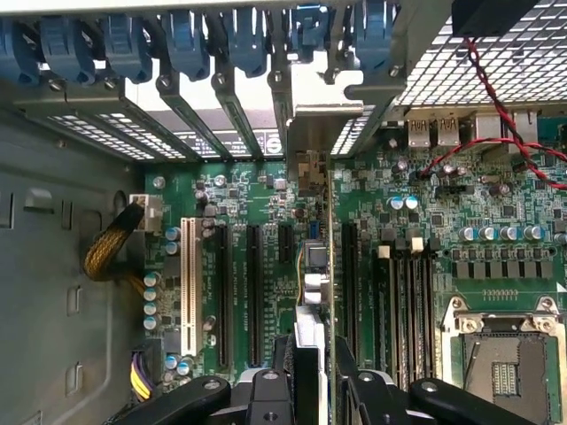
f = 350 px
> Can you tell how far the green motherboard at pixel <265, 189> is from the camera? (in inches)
9 in
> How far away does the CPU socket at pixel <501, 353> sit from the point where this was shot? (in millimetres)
217 mm
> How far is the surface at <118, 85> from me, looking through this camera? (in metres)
0.13 m
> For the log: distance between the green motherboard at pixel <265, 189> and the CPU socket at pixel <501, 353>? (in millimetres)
183 mm
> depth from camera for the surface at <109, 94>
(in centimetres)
13 cm
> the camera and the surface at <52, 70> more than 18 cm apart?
No
